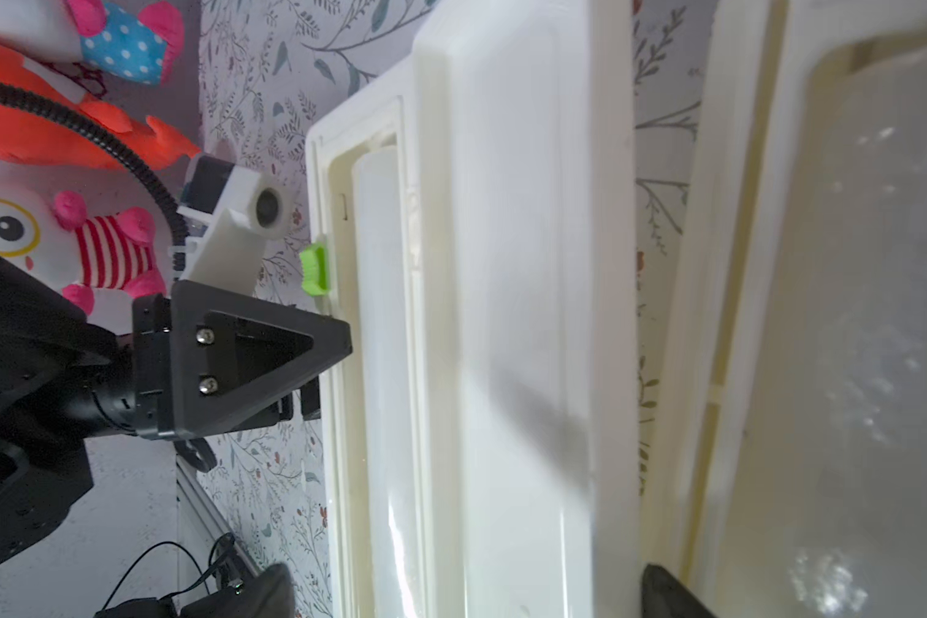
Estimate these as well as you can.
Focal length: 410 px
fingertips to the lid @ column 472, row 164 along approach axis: 3.1 in
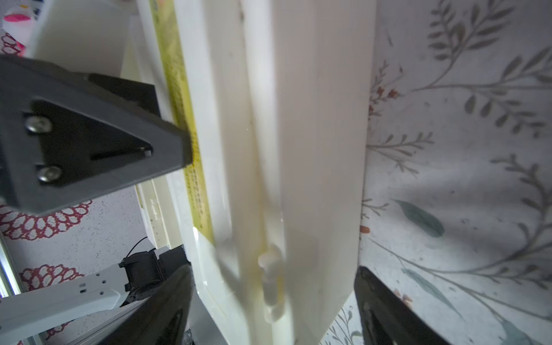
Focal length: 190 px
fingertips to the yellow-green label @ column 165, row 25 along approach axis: 1.4 in
